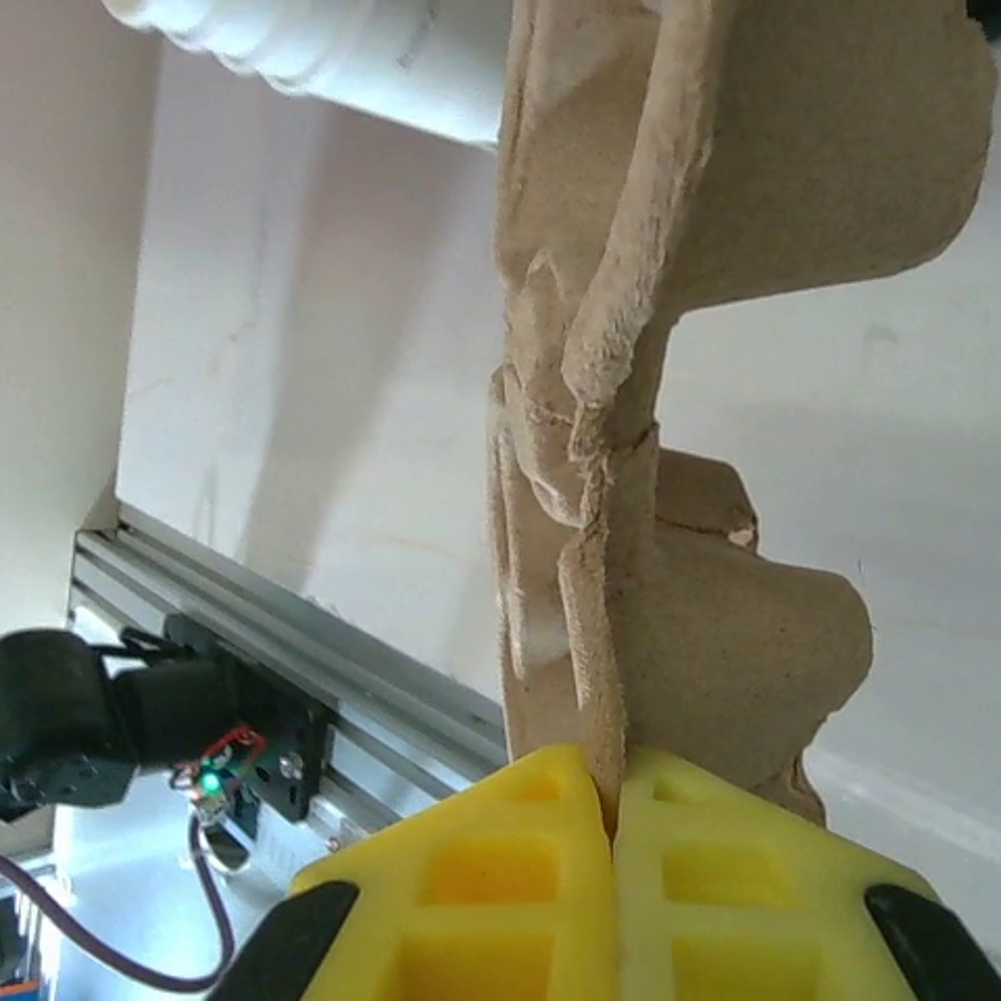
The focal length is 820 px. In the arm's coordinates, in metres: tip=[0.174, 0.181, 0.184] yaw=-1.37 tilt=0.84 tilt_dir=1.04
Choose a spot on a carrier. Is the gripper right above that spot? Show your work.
Carrier: at (649, 418)
Where the gripper would land: (712, 758)
Offset right in the image ≈ 0.008 m, ignoring height (the point only appears left of the landing spot because of the viewpoint)
Offset up in the image ≈ 0.042 m
Image right, in the arm's axes = (cos(yaw), sin(yaw)) = (cos(-1.37), sin(-1.37)) = (0.199, -0.980)
Image up, in the arm's axes = (-sin(yaw), cos(yaw)) = (0.980, 0.199)
Move = offset right * image right + offset up * image up = 0.008 * (0.199, -0.980) + 0.042 * (0.980, 0.199) = (0.043, 0.001) m
Goal = tip + move = (0.174, 0.181) + (0.043, 0.001) = (0.217, 0.182) m
Length of the move = sqrt(0.043^2 + 0.001^2) = 0.043 m
Lined up (within 0.02 m)? 0.043 >= 0.02, so no
